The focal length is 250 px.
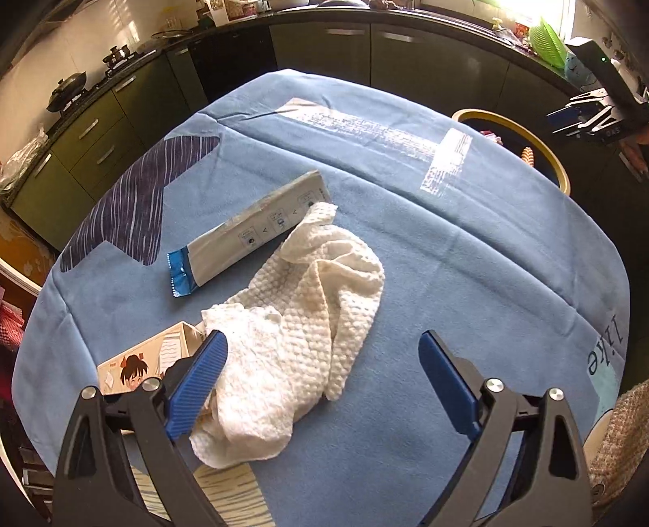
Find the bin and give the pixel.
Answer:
(557,170)

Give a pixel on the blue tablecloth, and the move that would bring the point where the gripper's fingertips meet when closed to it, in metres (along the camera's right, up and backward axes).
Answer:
[466,275], offset (0.096, 0.028, -0.016)

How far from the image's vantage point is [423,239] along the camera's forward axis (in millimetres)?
161

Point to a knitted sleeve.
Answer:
(620, 429)

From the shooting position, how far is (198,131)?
0.732ft

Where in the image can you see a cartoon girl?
(138, 365)

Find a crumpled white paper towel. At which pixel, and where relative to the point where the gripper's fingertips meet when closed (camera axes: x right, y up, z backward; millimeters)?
(308, 308), offset (-7, 13, 3)

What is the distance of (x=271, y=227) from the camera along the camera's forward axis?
155 millimetres

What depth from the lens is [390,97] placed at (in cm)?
24.9

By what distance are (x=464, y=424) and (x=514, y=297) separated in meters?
0.12

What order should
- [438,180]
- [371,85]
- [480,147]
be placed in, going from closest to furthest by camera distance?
[438,180] → [480,147] → [371,85]

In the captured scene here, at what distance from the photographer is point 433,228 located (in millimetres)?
164

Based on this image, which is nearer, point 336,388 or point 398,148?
point 336,388

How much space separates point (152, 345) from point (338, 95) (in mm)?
315

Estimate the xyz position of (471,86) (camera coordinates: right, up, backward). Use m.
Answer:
(0.419, 0.505, -0.466)

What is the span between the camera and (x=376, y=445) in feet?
0.35

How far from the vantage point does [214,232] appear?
156 mm

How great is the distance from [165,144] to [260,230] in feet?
0.61

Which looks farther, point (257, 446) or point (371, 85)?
point (371, 85)

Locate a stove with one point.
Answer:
[73,105]

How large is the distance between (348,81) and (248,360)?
90.4 cm

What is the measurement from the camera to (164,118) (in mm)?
1165

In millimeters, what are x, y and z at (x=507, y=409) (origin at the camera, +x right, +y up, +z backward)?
(58, -45, -52)
